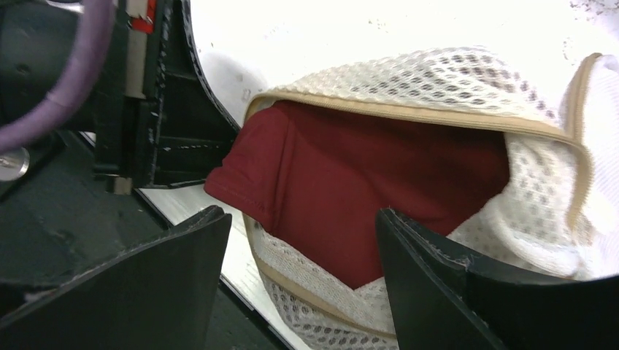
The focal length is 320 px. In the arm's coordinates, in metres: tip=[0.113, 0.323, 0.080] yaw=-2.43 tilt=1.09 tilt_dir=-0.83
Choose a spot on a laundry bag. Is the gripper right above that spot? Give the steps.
Laundry bag: pixel (536, 219)
Where the gripper would land: (301, 214)
Gap right in the picture ≈ 0.091 m
Gap up in the picture ≈ -0.006 m
Picture right, in the arm's axes = (cos(yaw), sin(yaw)) = (cos(-2.43), sin(-2.43)) = (-0.757, -0.653)
Picture up, in the arm's axes = (-sin(yaw), cos(yaw)) = (0.653, -0.757)
Move = gap right × picture right + gap up × picture up = 0.091 × (-0.757, -0.653) + (-0.006) × (0.653, -0.757) = (-0.073, -0.055) m
Goal = tip + move = (0.113, 0.323) + (-0.073, -0.055) = (0.040, 0.268) m
Distance to move = √((-0.073)² + (-0.055)²) = 0.091 m
Lined up (within 0.02 m)? 0.091 ≥ 0.02, so no
